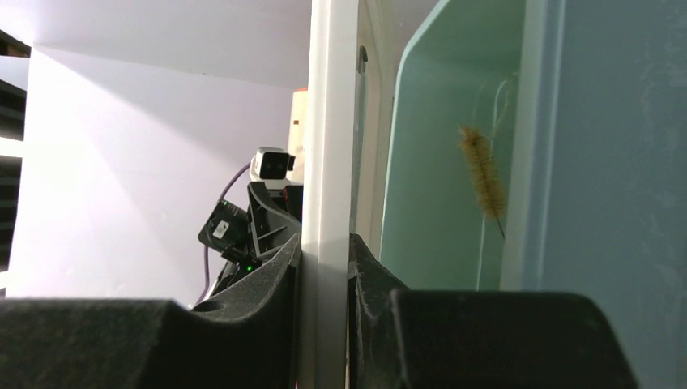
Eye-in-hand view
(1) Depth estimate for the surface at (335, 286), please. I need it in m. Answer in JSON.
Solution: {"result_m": 0.111}
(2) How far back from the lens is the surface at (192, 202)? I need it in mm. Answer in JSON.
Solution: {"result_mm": 987}
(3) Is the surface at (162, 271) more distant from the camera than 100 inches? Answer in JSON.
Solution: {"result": false}
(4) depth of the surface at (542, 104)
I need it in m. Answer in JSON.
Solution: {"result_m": 0.143}
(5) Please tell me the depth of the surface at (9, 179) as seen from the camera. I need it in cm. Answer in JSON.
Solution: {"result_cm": 223.5}
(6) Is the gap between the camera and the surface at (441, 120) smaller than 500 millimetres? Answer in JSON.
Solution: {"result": true}
